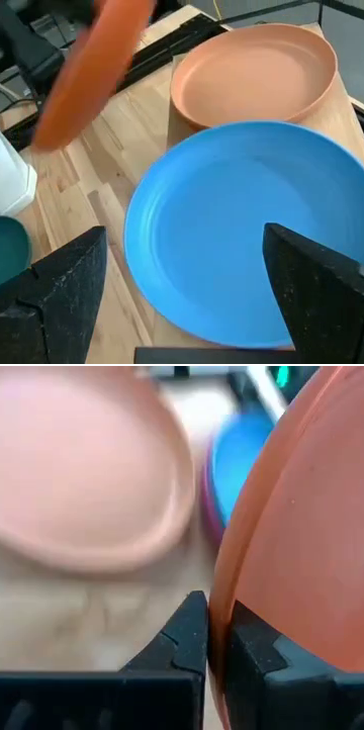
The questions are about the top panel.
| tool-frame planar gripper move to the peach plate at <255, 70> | 12 centimetres right, then 4 centimetres up |
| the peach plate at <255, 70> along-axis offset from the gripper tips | 34 centimetres |
